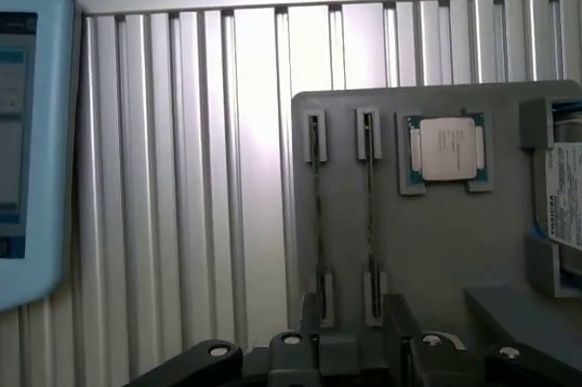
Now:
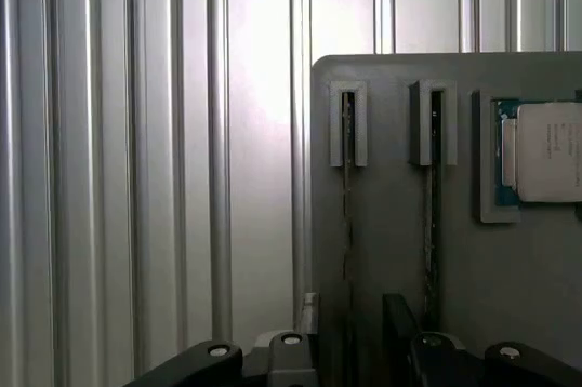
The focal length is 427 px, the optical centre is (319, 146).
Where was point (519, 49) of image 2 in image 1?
[425, 83]
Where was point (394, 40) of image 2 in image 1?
[345, 80]
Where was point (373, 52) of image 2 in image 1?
[331, 88]
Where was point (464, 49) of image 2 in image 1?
[390, 84]
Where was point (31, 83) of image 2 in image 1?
[107, 115]
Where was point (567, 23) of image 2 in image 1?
[455, 65]
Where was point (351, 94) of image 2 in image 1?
[314, 117]
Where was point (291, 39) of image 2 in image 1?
[278, 81]
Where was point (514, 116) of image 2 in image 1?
[418, 127]
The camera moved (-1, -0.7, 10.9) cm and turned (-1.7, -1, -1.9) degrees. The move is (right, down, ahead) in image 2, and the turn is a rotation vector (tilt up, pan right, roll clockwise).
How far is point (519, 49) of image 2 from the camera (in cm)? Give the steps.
Same point in image 1: (425, 83)
Lens distortion: small
Without the rotation = (425, 83) rotated by (1.7, 1, 1.9) degrees = (436, 73)
Disparity in x = 436 - 519 = -83 px
Pixels from centre = 436 - 319 = 117 px
Depth = (focal length * move right - pixels from centre * move ahead) / disparity = (427 * (-1) - 117 * 10.9) / (-83) = (-427 - 1275.3) / (-83) = -1702.3 / (-83) = 20.5 cm
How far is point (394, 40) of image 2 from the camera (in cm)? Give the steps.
Same point in image 1: (345, 80)
Lens distortion: small
Without the rotation = (345, 80) rotated by (1.7, 1, 1.9) degrees = (355, 68)
Disparity in x = 355 - 394 = -39 px
Pixels from centre = 355 - 319 = 36 px
Depth = (focal length * move right - pixels from centre * move ahead) / disparity = (427 * (-1) - 36 * 10.9) / (-39) = (-427 - 392.4) / (-39) = -819.4 / (-39) = 21.0 cm
